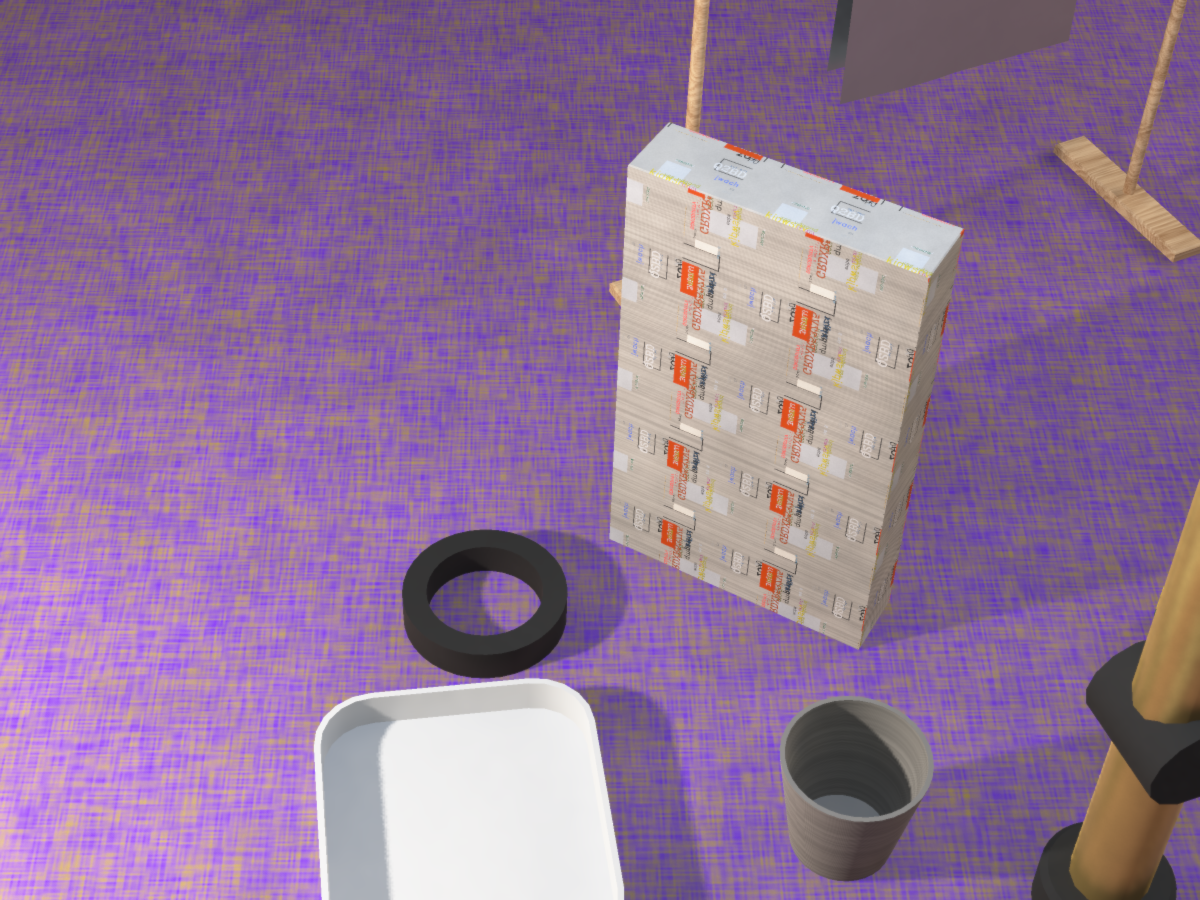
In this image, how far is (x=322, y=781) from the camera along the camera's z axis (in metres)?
1.202

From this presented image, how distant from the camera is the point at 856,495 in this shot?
48.27 inches

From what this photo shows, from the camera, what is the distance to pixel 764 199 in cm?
113.4

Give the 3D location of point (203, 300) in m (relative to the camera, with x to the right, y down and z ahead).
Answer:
(-0.303, -0.114, 1.541)

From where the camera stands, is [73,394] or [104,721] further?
[73,394]

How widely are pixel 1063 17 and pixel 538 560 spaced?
0.553 metres

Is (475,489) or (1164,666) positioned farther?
(475,489)

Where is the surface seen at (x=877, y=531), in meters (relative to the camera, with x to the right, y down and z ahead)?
(0.170, 0.050, 1.236)

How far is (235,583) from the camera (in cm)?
134.1

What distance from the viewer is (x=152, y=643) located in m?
1.303

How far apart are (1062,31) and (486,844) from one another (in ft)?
2.378

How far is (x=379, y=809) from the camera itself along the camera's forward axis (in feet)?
3.984

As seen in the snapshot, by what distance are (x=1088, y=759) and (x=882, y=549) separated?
18.4 cm

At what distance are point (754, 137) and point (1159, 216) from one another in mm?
340

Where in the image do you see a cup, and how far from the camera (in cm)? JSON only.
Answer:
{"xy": [851, 779], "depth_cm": 122.2}

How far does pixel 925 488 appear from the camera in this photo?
1422 mm

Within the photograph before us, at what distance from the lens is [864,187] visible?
1665mm

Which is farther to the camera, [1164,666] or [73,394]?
[73,394]
